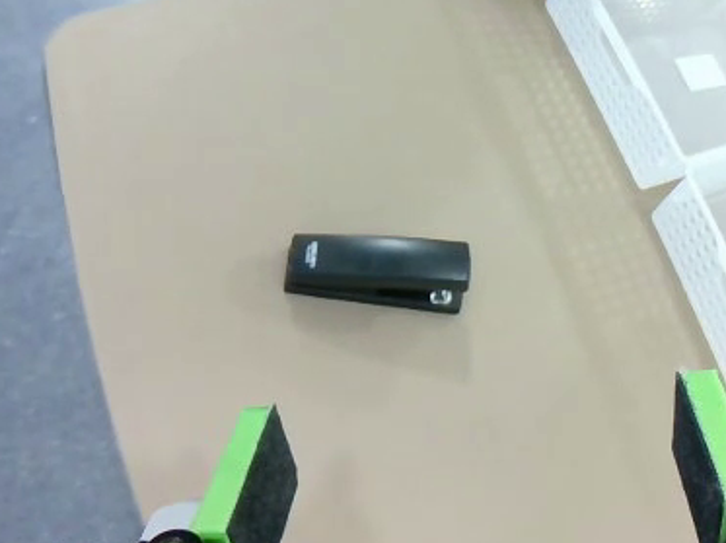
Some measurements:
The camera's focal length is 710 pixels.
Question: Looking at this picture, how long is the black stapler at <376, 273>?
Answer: 11.3 cm.

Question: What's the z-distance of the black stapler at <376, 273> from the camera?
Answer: 42.7 cm.

